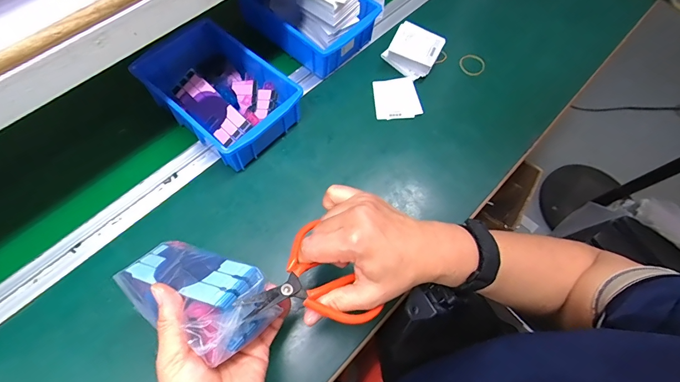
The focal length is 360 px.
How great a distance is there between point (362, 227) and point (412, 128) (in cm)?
29.4

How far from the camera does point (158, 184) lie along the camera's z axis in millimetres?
480

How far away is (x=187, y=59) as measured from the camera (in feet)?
1.670

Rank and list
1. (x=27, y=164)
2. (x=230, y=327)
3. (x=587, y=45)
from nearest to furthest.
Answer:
(x=230, y=327)
(x=587, y=45)
(x=27, y=164)

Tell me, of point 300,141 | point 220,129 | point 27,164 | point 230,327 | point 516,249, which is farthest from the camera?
point 27,164

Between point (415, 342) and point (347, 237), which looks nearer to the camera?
point (347, 237)

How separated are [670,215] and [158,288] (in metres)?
0.931

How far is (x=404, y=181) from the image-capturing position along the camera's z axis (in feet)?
1.642

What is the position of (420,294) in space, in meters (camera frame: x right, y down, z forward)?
(0.077, 0.099, 0.348)

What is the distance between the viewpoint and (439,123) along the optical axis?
0.559 m

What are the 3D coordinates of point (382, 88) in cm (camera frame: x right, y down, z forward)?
(6.4, -15.5, 54.8)

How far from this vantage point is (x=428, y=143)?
542mm

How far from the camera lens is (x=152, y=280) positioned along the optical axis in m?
0.291

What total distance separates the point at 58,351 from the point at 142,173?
22.7 centimetres

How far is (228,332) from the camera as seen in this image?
263 millimetres

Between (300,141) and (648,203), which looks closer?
(300,141)

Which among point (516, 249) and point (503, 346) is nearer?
point (503, 346)

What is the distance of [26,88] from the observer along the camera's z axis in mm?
295

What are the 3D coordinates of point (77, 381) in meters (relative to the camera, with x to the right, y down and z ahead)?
(-0.275, 0.199, 0.383)

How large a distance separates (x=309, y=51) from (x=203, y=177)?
23.1cm

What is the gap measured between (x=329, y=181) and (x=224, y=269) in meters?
0.230

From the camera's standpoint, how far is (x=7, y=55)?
269mm
